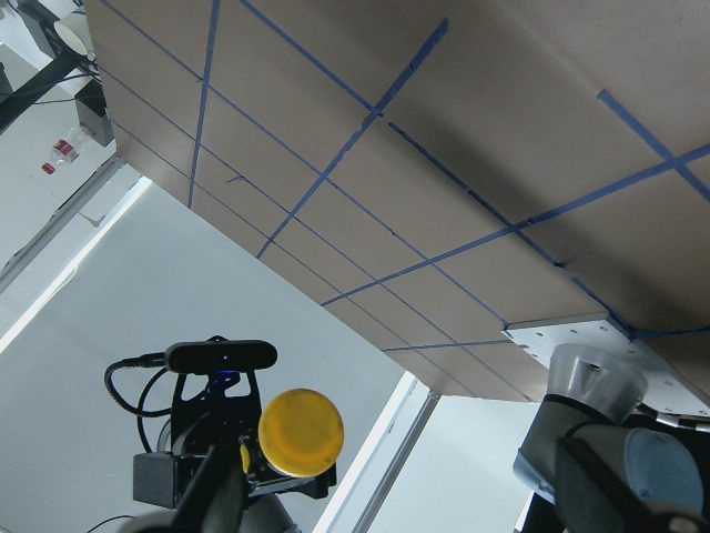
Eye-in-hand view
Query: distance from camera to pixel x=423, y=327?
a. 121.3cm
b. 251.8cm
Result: a.
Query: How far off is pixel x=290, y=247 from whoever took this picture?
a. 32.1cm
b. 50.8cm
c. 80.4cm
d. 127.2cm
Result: d.
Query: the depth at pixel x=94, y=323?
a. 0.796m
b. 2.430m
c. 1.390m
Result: b.
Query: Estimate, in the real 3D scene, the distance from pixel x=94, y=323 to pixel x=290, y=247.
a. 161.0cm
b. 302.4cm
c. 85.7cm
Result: a.
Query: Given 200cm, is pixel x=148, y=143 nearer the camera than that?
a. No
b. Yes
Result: b.
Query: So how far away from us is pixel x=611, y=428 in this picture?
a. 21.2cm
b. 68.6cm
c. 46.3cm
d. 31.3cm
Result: b.
